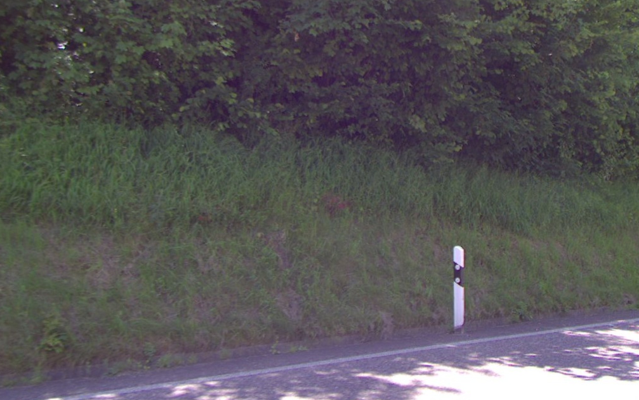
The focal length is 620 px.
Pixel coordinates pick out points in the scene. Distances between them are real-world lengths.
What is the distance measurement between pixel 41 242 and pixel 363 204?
5095 mm

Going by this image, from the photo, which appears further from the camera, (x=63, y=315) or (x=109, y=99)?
(x=109, y=99)

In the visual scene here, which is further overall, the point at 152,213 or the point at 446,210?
the point at 446,210

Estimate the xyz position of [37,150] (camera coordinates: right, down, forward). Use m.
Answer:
(-3.46, -0.58, 7.70)

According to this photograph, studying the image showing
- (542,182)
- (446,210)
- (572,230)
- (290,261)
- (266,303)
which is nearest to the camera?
(266,303)

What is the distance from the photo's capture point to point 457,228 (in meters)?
10.8

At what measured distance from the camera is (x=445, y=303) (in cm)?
890

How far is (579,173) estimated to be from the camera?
48.2 feet

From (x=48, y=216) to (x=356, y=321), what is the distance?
392 cm

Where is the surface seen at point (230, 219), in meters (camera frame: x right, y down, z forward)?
(-1.21, 0.25, 8.55)

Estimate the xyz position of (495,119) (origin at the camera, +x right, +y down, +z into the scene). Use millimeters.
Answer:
(3537, -1558, 12527)

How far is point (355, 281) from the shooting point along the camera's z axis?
8.60 m

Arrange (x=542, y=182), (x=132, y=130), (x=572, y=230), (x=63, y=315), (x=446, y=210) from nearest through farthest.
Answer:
(x=63, y=315), (x=132, y=130), (x=446, y=210), (x=572, y=230), (x=542, y=182)

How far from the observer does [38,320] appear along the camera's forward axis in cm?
606

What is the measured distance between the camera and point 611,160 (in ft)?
49.9

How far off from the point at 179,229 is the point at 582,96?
11.3 metres

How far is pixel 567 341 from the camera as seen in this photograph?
286 inches

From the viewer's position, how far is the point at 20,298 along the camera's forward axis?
621cm

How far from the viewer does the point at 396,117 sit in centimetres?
1205

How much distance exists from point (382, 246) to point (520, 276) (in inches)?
104

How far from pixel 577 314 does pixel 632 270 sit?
3.73 metres

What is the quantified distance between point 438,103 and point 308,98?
107 inches
